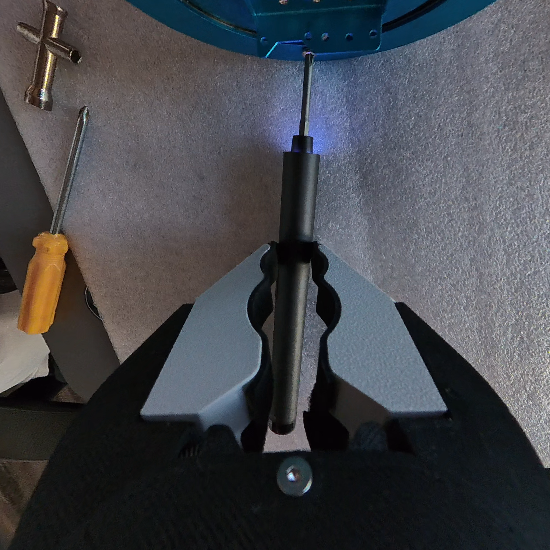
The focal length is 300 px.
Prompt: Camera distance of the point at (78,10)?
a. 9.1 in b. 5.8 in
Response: b

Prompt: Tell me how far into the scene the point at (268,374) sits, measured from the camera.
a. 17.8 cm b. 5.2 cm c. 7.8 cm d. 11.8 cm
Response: c

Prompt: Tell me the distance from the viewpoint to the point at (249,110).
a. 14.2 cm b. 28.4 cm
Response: a

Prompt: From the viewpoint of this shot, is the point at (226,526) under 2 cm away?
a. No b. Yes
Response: a

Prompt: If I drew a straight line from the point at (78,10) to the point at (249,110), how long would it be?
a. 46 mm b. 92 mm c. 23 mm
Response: b

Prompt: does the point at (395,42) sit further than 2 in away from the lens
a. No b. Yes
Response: b

